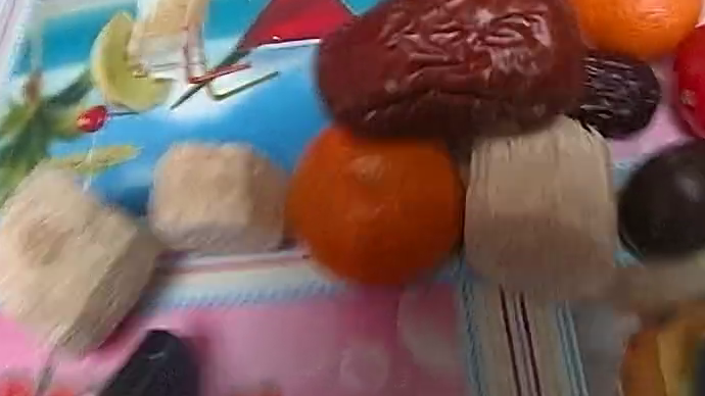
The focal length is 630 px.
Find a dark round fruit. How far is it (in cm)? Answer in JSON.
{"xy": [677, 198], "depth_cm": 11.6}
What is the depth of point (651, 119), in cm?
13.7
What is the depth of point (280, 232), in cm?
11.6
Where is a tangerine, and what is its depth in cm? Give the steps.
Position in the image: (376, 205)
Opposite edges: (288, 195), (461, 227)
Apparent span = sqrt((461 - 288)^2 + (227 - 195)^2) = 176 px
True span ≈ 3.2 cm
Depth = focal length * true span / apparent span = 630 * 3.2 / 176 = 11.5 cm
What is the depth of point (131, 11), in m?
0.16
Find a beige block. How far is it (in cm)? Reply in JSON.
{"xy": [539, 205], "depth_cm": 10.4}
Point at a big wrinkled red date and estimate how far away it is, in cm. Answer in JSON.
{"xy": [451, 60], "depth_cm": 9.3}
